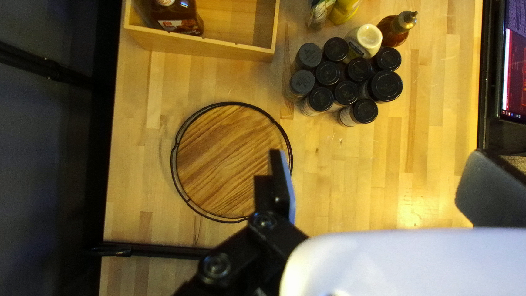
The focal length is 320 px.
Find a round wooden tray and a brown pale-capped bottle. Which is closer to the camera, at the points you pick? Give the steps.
Round wooden tray: at (229, 134), depth ≈ 64.8 cm
Brown pale-capped bottle: at (394, 25), depth ≈ 53.6 cm
Depths: 53.6 < 64.8
Answer: brown pale-capped bottle
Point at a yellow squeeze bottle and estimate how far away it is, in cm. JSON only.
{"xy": [342, 15], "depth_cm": 63.2}
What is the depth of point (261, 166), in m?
0.65
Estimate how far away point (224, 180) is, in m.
0.65
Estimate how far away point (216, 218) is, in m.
0.65
